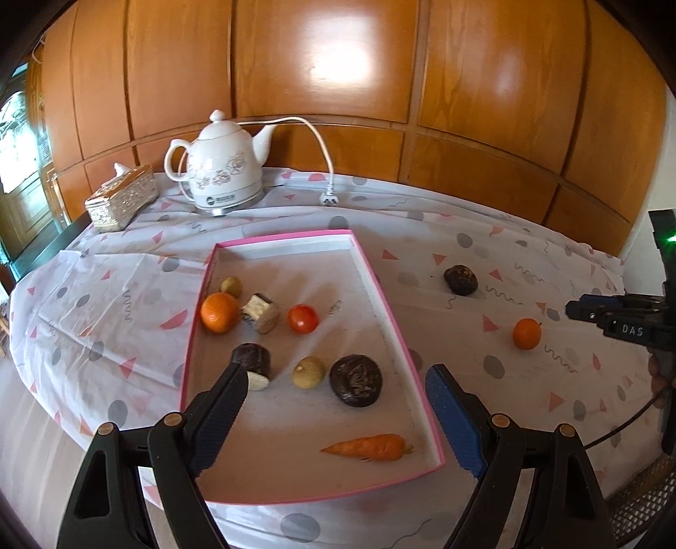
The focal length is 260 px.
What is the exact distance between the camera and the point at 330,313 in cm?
27.5

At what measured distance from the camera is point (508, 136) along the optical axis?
0.374 meters

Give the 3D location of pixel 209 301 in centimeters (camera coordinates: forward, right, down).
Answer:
(22.8, -12.1, 0.7)

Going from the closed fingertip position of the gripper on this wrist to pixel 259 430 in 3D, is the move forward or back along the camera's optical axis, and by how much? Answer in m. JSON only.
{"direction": "forward", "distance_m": 0.051}

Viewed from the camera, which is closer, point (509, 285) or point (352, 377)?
point (352, 377)

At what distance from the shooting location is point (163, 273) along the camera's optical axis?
315 millimetres

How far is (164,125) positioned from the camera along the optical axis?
46.4 centimetres

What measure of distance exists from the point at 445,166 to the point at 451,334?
382 millimetres

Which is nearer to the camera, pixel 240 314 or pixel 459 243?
pixel 240 314

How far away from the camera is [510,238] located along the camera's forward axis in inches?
15.89

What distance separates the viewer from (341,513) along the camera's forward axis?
14.0 centimetres

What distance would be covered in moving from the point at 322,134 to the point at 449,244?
1.103 feet

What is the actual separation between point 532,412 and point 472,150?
48.5 cm

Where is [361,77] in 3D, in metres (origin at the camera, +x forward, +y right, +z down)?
(0.367, 0.048, -0.413)

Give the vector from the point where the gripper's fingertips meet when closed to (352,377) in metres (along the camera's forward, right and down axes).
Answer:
(0.066, 0.013, 0.030)

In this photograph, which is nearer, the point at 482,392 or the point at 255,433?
the point at 255,433

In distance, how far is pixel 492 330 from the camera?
0.276 meters

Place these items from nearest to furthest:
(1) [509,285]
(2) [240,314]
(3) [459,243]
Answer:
(2) [240,314] → (1) [509,285] → (3) [459,243]

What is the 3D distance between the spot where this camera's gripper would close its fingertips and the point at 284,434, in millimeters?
99

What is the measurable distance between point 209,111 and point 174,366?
1.855 ft

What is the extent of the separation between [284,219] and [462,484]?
1.301 ft

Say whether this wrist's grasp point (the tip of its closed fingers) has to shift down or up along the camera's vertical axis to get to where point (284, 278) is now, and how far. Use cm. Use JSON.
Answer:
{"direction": "up", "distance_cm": 5.3}

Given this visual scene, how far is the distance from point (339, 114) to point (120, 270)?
1.627 feet

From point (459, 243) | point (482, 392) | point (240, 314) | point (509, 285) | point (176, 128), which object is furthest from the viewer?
point (176, 128)

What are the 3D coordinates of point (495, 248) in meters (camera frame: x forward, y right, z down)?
(0.401, 0.288, -0.082)

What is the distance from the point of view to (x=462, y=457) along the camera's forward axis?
6.6cm

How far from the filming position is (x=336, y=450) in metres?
0.170
